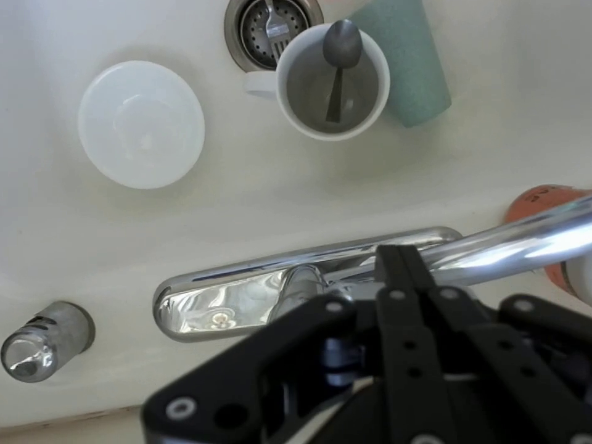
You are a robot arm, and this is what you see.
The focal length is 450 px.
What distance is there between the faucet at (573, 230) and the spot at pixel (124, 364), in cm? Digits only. 34.5
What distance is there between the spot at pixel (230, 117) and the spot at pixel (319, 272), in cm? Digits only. 27.2
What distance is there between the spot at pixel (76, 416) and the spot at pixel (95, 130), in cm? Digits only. 29.4
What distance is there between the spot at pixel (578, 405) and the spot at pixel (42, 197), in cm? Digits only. 50.1
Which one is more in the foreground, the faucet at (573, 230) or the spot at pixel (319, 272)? faucet at (573, 230)
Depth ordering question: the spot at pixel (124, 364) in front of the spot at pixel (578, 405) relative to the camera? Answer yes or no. No.
